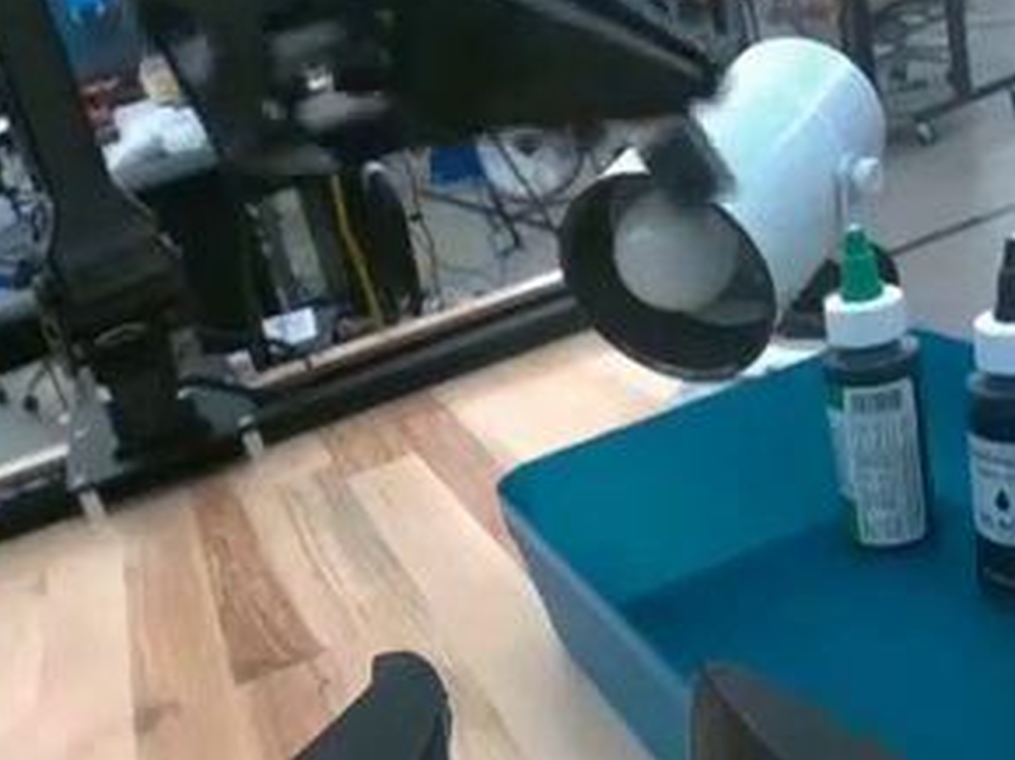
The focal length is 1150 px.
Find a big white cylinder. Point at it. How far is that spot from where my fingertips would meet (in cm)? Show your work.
Where the fingertips would meet: at (573, 698), depth ~ 10.9 cm
Big white cylinder: at (687, 271), depth ~ 52.7 cm
Ahead = object depth - fingertip depth = 52.7 - 10.9 = 41.8 cm
Right of the fingertips ~ 9.4 cm
Down from the fingertips ~ -12.6 cm
Straight-line distance = sqrt(ahead**2 + right**2 + down**2) = sqrt(41.8**2 + 9.4**2 + (-12.6)**2) = 44.7 cm
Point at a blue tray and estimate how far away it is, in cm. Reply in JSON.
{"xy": [694, 565], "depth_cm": 46.0}
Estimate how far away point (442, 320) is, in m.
0.826
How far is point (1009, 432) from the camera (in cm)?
36.0
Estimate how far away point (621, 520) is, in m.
0.447
